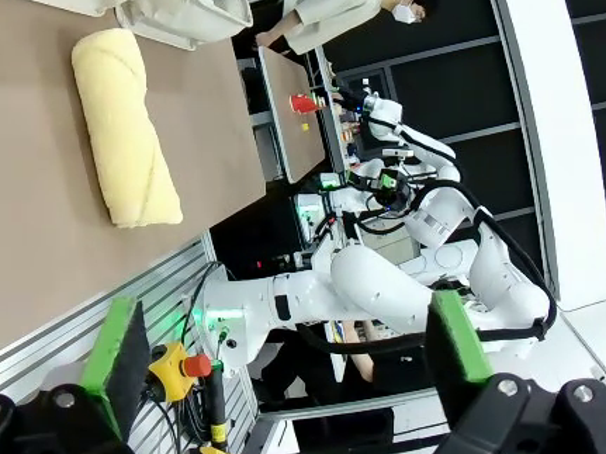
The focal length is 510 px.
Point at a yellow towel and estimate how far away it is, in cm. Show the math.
Position in the image: (110, 76)
Endpoints: (97, 32), (148, 224)
Apparent size = √((148 − 97)² + (224 − 32)²) = 199 px
Physical size ≈ 20.9 cm
Distance from the camera = focal length × physical size ÷ apparent size = 510 × 20.9 ÷ 199 = 53.6 cm
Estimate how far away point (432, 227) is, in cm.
117.9
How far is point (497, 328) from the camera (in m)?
0.848
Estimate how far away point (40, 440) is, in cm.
8.4
